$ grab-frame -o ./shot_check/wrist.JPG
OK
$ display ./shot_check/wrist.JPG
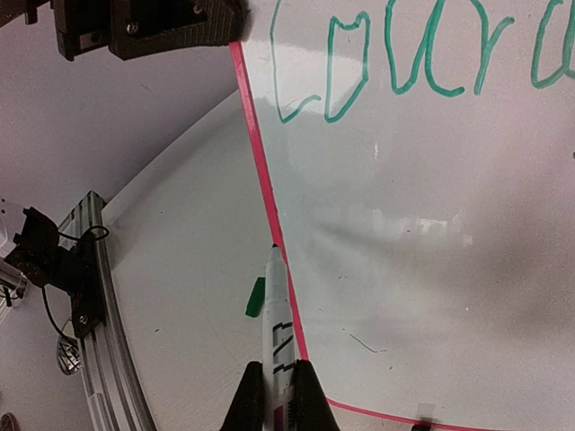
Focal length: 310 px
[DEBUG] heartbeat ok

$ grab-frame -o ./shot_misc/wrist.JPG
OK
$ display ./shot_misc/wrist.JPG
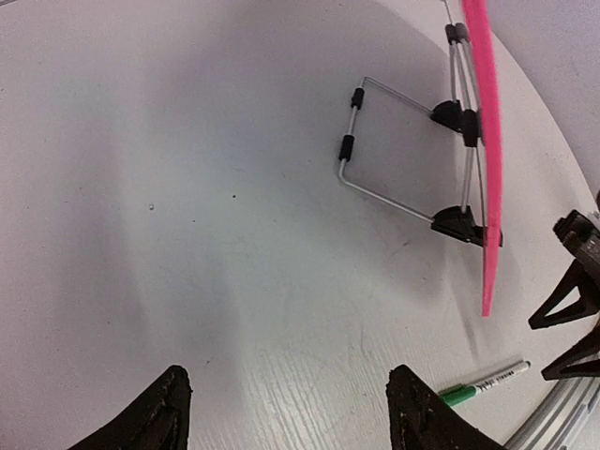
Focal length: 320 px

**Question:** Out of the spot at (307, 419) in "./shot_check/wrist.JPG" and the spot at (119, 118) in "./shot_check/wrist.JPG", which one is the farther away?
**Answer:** The spot at (119, 118) in "./shot_check/wrist.JPG"

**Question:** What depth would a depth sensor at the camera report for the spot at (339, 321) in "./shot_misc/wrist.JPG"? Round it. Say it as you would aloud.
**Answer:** Twenty-three centimetres

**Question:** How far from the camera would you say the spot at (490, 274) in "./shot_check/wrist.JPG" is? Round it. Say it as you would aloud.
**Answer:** Eleven centimetres

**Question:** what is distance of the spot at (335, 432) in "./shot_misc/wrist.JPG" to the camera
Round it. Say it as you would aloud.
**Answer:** Twenty centimetres

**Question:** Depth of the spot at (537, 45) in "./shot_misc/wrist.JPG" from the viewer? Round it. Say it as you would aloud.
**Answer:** Fifty centimetres

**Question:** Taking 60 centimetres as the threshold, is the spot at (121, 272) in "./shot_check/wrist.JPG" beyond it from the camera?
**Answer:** No

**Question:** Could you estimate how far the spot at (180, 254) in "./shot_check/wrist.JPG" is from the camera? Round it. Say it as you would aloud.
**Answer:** Thirty-nine centimetres

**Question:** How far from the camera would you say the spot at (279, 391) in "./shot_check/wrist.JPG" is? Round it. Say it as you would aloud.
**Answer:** Seven centimetres

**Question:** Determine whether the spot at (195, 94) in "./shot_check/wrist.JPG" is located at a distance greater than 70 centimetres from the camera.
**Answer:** No

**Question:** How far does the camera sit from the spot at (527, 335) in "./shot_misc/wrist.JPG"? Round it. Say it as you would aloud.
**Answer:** Twenty-eight centimetres

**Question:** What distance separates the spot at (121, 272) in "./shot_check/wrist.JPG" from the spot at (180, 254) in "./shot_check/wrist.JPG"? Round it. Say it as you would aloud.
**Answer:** Twelve centimetres

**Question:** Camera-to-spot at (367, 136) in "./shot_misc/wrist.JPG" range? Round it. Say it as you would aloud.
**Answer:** Thirty-one centimetres

